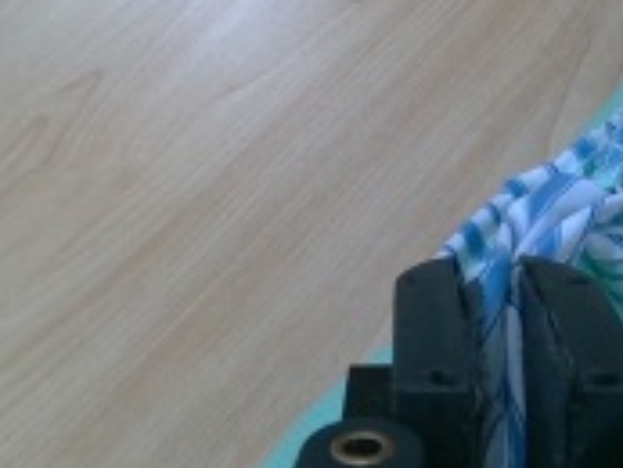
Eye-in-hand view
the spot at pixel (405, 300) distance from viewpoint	3.7 in.
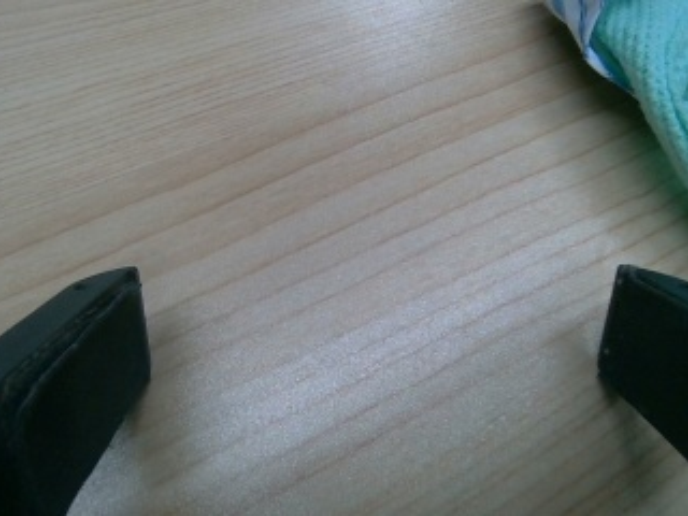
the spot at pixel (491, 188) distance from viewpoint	4.6 in.
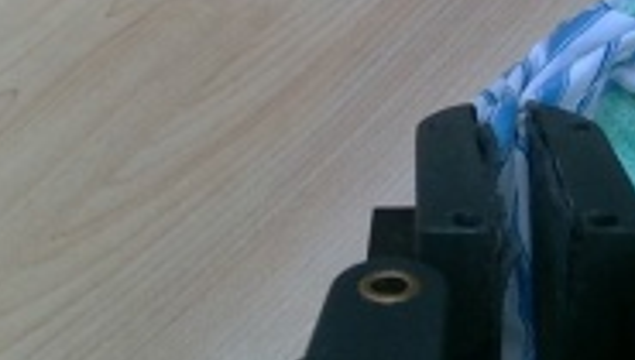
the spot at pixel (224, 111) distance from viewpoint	9.4 in.
